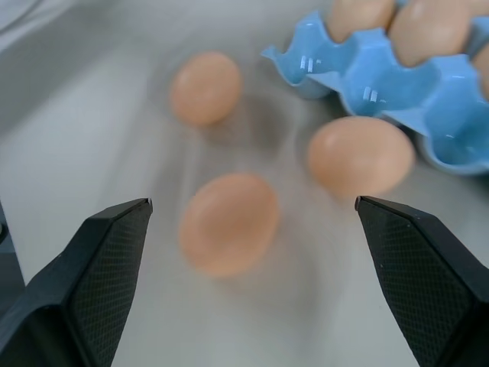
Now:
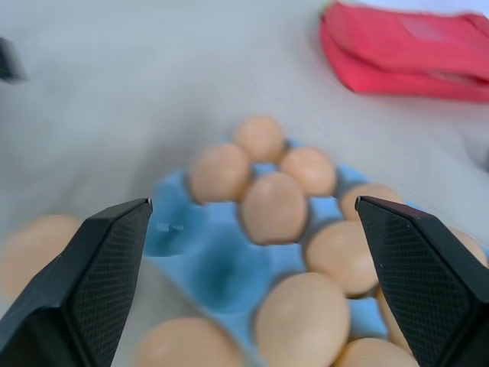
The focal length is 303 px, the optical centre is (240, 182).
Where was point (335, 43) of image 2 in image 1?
out of view
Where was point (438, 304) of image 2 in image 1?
on the gripper
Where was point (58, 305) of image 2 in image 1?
on the gripper
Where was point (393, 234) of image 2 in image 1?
on the gripper
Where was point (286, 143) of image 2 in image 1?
out of view
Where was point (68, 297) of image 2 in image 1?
on the gripper
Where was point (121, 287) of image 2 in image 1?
on the gripper
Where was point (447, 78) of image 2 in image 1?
out of view
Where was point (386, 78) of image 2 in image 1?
out of view
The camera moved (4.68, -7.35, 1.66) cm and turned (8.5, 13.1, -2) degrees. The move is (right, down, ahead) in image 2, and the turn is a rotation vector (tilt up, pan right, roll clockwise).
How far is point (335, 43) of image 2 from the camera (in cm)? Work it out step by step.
Same point in image 1: out of view, so can't triangulate
Depth: about 40.2 cm
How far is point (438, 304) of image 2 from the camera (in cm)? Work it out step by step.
Same point in image 1: it moves with the camera, so can't triangulate
Depth: about 6.3 cm
